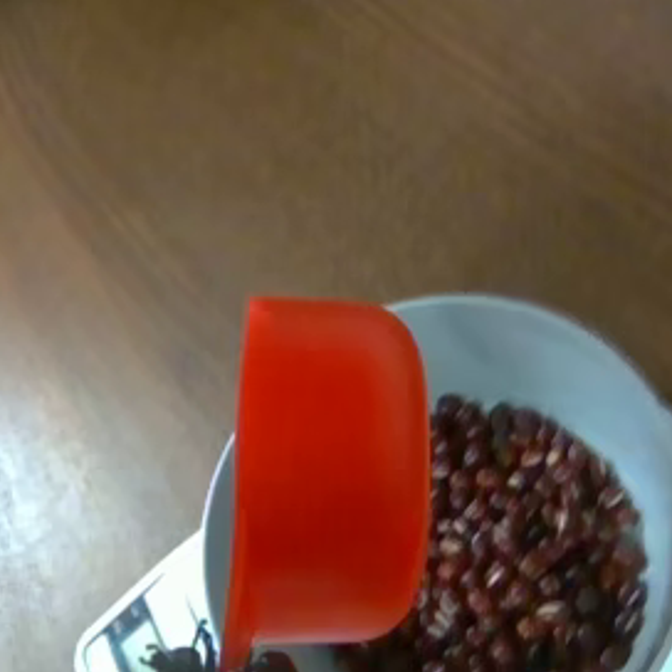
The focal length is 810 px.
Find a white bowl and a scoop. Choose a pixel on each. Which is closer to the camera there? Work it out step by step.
White bowl: pixel (505, 352), depth ≈ 21.2 cm
Scoop: pixel (334, 426), depth ≈ 11.1 cm
Depths: 11.1 < 21.2
Closer to the camera: scoop
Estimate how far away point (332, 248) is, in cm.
34.8
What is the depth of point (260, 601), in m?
0.107
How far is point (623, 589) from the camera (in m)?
0.197
